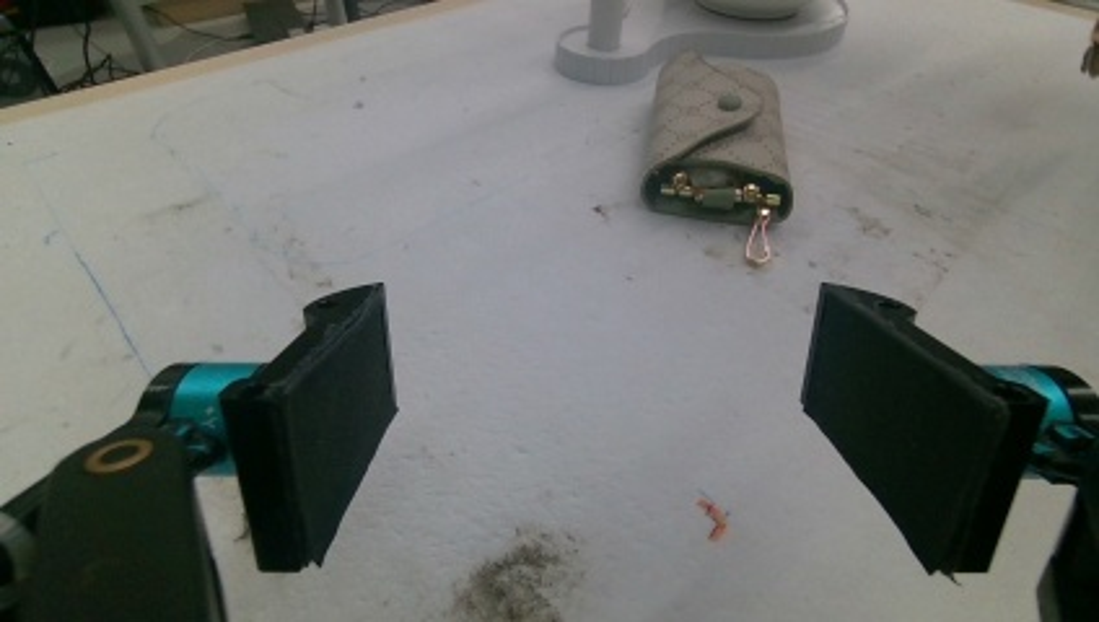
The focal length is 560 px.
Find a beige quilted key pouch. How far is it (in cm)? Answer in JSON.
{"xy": [716, 167], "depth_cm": 22.9}
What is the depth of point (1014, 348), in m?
0.194
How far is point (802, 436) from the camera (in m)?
0.167
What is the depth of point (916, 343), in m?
0.079
